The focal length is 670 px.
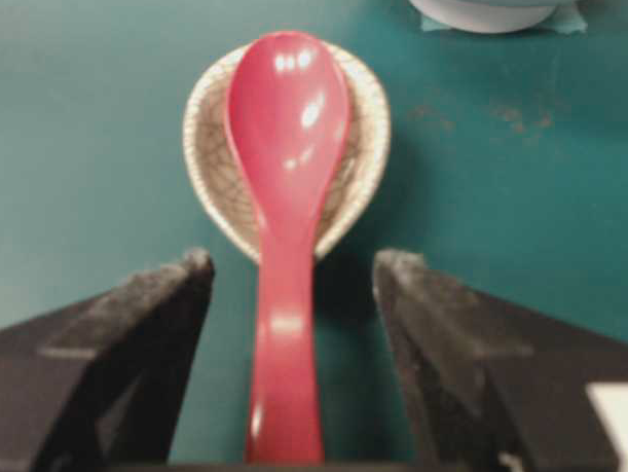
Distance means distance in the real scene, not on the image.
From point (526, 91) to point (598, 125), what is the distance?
29 mm

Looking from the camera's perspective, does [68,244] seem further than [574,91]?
No

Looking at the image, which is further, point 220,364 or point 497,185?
point 497,185

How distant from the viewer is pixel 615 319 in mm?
193

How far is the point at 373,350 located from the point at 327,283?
0.026 meters

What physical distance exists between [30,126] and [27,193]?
3.3 cm

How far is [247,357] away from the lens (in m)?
0.190

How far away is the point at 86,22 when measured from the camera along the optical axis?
28.4 centimetres

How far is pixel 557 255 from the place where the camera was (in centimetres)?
20.7

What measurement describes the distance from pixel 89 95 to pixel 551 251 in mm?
178

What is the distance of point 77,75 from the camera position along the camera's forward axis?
26.4cm

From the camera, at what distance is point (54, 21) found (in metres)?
0.285

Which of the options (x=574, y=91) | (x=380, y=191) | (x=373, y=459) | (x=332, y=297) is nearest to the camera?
(x=373, y=459)

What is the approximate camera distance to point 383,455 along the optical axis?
0.171 m

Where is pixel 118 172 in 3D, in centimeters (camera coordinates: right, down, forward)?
(-6.8, -2.2, 23.3)

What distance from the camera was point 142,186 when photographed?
22.9 cm

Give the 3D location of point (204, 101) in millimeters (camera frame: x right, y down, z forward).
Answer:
(-36, -44, 220)

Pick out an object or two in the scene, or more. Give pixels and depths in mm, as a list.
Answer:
- spoon (289, 186): 194 mm
